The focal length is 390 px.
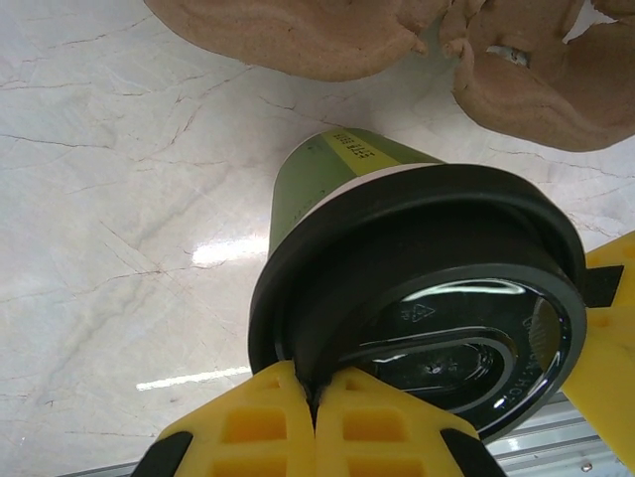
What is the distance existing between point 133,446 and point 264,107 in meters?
0.24

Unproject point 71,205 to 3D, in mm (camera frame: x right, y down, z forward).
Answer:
(-113, -16, 182)

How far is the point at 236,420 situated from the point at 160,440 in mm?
14

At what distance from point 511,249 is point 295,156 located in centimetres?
11.6

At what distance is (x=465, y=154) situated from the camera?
196mm

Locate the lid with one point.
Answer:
(417,257)

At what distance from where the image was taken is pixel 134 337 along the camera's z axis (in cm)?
22.3

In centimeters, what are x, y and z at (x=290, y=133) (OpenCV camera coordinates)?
(-1.0, -4.9, 18.0)

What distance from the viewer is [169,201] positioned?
188mm

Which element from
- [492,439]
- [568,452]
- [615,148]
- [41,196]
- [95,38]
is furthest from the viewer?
[568,452]

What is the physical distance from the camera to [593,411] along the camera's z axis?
0.297 feet

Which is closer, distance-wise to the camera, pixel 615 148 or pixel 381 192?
pixel 381 192

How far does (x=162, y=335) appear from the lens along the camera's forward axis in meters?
0.23

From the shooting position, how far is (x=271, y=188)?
191mm

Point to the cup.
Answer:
(317, 179)

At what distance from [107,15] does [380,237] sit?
0.14 m

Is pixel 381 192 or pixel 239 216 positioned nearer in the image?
pixel 381 192

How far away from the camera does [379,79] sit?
174 millimetres

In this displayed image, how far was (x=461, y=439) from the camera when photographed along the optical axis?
0.197ft
